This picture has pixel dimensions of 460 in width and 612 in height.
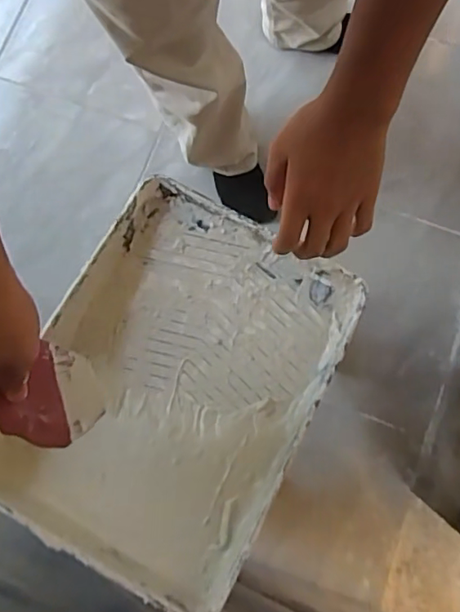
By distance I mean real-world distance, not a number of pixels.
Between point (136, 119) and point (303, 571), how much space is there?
3.014ft

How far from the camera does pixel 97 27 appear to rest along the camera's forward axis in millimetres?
1140

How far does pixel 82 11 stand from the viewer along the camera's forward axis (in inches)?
45.91

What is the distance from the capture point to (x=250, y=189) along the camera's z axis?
3.406 feet

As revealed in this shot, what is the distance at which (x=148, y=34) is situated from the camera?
590 millimetres

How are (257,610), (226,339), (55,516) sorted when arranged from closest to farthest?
(55,516)
(226,339)
(257,610)

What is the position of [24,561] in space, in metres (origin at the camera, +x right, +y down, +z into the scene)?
(-0.235, 0.290, 0.690)

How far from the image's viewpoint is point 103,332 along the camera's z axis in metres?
0.60

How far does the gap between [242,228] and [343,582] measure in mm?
719

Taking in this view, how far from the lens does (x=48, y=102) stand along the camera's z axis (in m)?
1.12

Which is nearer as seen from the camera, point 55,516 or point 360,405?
point 55,516

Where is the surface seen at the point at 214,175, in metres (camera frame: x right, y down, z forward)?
(-0.029, -0.265, 1.058)

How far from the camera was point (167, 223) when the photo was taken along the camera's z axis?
603 millimetres

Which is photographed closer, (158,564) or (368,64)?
(368,64)

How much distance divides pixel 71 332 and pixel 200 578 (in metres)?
0.27

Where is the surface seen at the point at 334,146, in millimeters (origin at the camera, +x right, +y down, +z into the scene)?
(78, -119, 384)

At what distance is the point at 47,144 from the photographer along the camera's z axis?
1.10m

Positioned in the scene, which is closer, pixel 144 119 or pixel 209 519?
pixel 209 519

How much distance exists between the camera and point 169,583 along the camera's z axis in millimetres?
540

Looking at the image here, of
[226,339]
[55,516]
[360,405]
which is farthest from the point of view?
[360,405]

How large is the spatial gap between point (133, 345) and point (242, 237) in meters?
0.16

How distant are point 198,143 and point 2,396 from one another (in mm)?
601

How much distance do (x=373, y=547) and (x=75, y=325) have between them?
2.323ft
